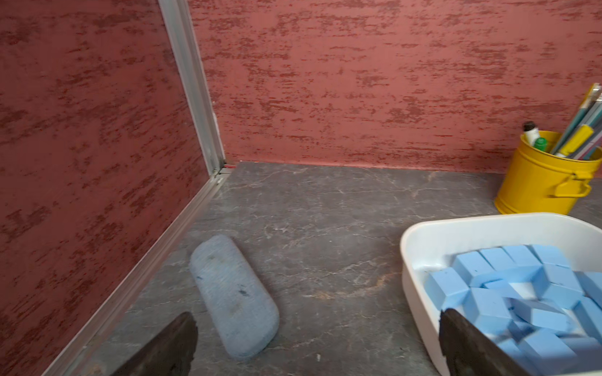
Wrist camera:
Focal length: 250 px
- the spot at pixel (68, 348) → the spot at pixel (298, 105) length (inches): 18.9
- lens-to-spot at pixel (192, 289) distance (inches): 12.8
- the spot at pixel (56, 108) ↔ the spot at pixel (192, 289) distance (inches): 10.0
- viewer distance to the spot at pixel (268, 65) (inches): 19.1
- the spot at pixel (472, 277)/the spot at pixel (298, 105) closer to camera: spot at pixel (472, 277)
